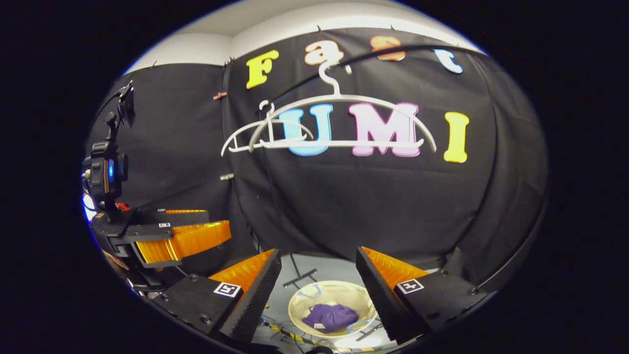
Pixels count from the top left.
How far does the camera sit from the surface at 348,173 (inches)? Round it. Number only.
32
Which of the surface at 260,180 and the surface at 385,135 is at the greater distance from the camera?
surface at 260,180
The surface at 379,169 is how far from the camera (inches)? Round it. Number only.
30
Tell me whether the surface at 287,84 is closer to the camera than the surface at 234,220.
Yes.
